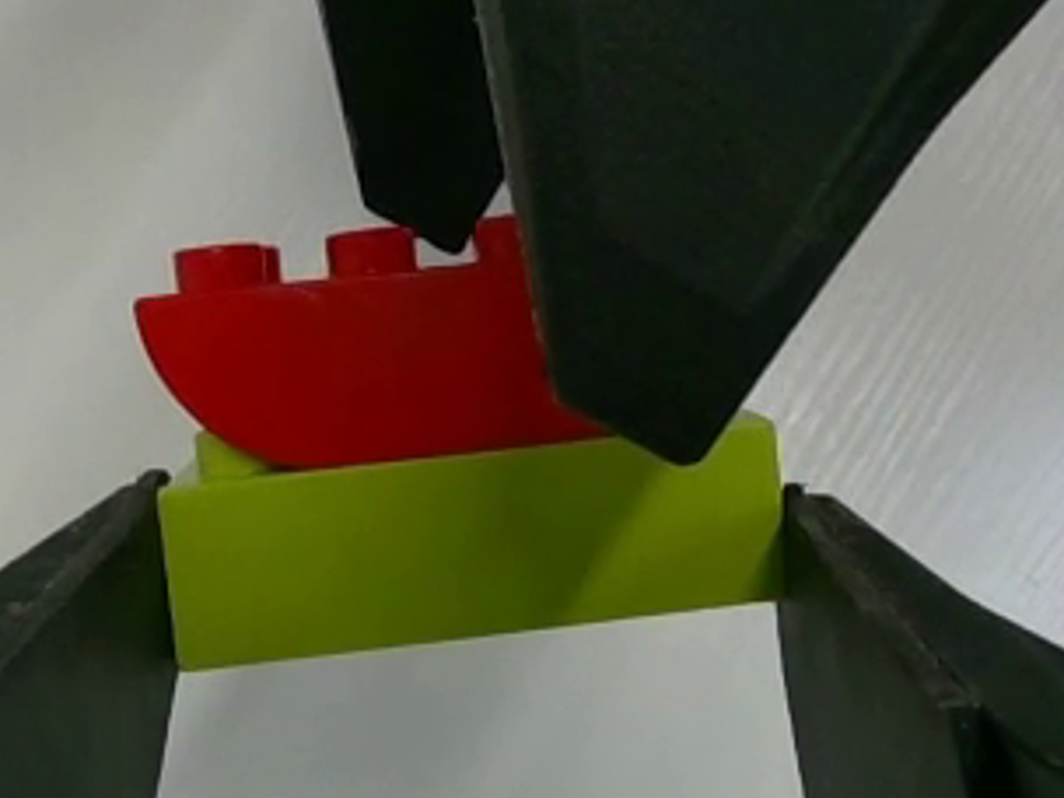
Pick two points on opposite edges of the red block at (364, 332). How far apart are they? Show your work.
True size: about 2.3 cm
Endpoints: (354, 234), (379, 460)
Size in the image = sqrt((379 - 354)^2 + (460 - 234)^2) = 227 px
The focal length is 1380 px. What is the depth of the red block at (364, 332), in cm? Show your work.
Depth = focal length * true size / size in the image = 1380 * 2.3 / 227 = 14.0 cm
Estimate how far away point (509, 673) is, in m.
0.31
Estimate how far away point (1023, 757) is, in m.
0.08
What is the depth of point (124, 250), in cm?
31.8
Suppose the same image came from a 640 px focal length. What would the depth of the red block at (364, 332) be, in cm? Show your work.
Depth = focal length * true size / size in the image = 640 * 2.3 / 227 = 6.5 cm
